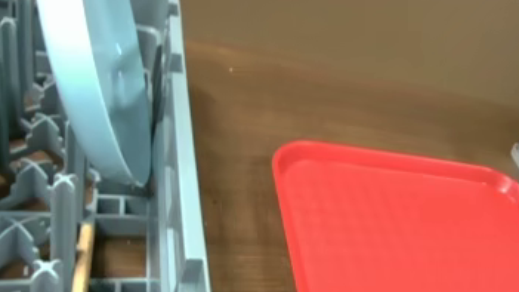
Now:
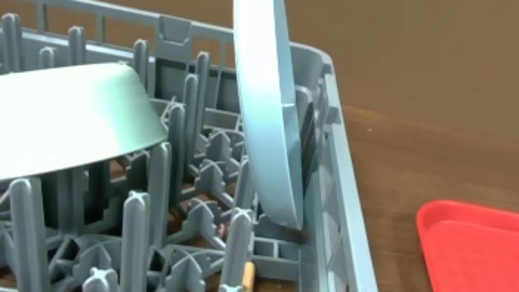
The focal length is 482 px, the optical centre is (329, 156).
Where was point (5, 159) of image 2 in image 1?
out of view
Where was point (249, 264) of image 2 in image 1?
[87, 226]
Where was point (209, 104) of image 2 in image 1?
[39, 48]
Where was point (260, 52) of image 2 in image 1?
[64, 5]
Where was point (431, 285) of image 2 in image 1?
[284, 225]
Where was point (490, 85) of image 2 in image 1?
[349, 22]
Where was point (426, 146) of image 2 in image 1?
[288, 85]
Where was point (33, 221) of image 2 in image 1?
out of view
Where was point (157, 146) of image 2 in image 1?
out of view
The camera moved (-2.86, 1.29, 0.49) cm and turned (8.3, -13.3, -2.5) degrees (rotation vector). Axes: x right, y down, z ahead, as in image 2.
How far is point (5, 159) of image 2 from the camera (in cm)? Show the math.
Same point in image 1: out of view, so can't triangulate
Depth by eye: about 22.1 cm
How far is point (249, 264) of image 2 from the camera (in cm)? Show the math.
Same point in image 1: (87, 226)
Lens distortion: small
With the camera's turn undone = (87, 226) rotated by (-8.3, 13.3, 2.5) degrees = (206, 283)
Disparity in x = 206 - 249 = -43 px
Pixels from centre = 206 - 329 = -123 px
Depth = (focal length * move right - pixels from centre * move ahead) / disparity = (482 * (-2.86) - (-123) * 0.49) / (-43) = (-1378.52 - (-60.27)) / (-43) = -1318.25 / (-43) = 30.7 cm
